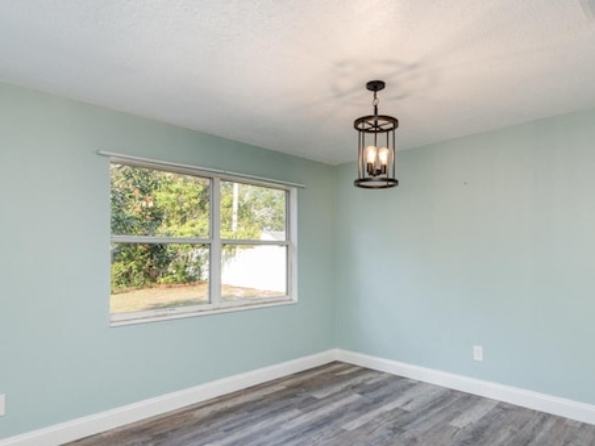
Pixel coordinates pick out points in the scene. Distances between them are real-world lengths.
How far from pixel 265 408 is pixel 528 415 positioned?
2.14 m

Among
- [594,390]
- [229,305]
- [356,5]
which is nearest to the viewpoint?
[356,5]

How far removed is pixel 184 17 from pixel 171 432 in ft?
8.90

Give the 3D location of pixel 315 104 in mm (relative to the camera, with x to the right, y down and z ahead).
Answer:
(148, -889, 3006)

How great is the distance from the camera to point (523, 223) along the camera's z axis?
3.20m

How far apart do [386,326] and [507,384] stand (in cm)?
133

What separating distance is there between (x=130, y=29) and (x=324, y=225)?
10.0ft

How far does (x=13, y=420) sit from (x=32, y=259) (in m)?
1.03

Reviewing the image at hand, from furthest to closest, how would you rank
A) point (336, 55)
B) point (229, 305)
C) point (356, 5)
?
point (229, 305)
point (336, 55)
point (356, 5)

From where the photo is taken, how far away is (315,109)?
3109 millimetres

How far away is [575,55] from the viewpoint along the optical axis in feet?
7.02

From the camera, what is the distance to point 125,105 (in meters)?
3.15

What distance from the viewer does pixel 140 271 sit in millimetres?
3343

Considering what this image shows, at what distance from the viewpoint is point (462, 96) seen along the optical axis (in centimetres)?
275

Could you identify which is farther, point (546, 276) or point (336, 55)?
point (546, 276)

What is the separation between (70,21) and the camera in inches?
81.1

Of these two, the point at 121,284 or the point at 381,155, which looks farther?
the point at 121,284

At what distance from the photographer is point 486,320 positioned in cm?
337

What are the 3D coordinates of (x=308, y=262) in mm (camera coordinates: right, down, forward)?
(147, 463, 4531)

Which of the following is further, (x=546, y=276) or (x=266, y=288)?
(x=266, y=288)

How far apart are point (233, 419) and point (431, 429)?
5.01 feet

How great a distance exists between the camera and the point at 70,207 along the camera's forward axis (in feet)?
9.82

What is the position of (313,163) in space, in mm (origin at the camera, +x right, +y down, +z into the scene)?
(215, -692, 4671)
